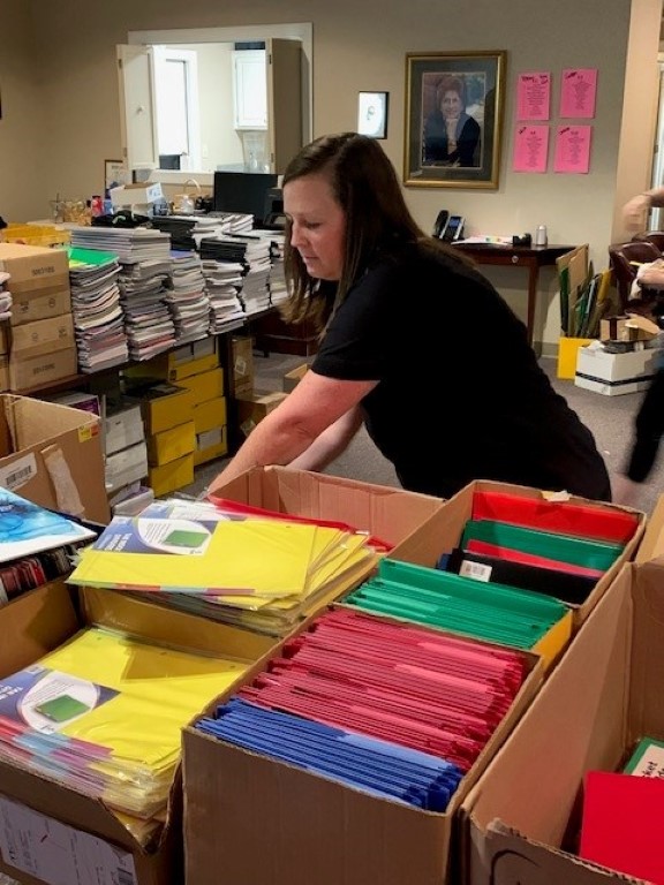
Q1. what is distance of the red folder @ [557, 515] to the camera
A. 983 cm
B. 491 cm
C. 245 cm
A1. C.

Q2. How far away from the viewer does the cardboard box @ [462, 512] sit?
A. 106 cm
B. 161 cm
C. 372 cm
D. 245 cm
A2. D.

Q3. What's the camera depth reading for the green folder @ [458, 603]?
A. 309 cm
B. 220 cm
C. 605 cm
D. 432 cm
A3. B.

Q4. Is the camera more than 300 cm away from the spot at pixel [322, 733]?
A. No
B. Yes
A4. A.

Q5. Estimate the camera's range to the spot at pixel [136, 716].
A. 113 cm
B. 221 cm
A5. B.

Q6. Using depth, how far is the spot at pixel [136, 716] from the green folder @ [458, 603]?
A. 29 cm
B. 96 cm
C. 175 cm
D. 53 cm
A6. D.

